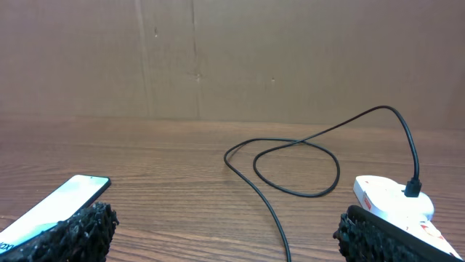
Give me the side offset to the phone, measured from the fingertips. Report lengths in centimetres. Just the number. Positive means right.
-25.0

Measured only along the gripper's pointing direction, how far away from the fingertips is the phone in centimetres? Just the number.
21.5

